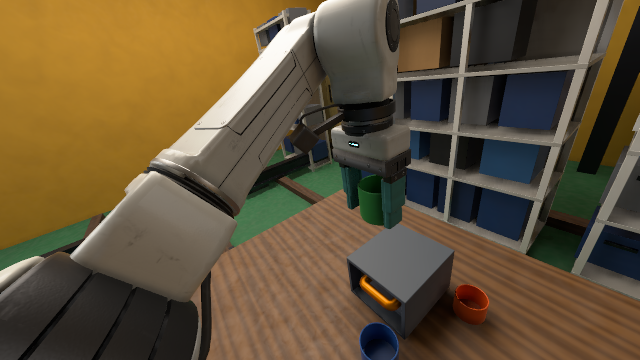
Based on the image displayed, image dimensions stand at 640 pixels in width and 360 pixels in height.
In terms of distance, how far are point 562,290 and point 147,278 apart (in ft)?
3.170

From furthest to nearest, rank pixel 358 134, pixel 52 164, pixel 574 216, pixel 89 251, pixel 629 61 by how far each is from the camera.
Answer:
pixel 52 164, pixel 629 61, pixel 574 216, pixel 358 134, pixel 89 251

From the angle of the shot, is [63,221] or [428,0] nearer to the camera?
[428,0]

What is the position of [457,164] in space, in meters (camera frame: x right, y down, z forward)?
(1.124, -0.127, 1.846)

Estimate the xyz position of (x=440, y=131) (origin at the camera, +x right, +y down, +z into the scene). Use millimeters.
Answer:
(940, -378, 1762)

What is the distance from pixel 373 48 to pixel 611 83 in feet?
10.819

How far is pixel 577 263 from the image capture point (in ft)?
4.599

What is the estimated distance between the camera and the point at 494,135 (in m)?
1.502

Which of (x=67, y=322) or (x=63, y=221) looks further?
(x=63, y=221)

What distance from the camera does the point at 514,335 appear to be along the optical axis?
0.559 meters

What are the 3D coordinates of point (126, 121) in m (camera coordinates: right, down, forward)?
(-2.818, -0.852, 3.291)

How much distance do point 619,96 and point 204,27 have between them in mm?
5044

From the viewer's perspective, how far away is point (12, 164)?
2.773 metres

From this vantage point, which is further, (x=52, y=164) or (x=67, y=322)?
(x=52, y=164)

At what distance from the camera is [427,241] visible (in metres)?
0.677

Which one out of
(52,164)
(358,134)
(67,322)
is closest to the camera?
(67,322)

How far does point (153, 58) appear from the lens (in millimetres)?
3281

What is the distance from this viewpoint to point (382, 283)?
0.575m

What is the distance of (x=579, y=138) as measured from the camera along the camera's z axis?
2562 mm

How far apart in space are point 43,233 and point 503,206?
17.605ft

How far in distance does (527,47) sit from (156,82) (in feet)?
14.054

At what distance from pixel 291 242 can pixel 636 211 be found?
5.936 ft

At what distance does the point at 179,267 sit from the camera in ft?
0.415
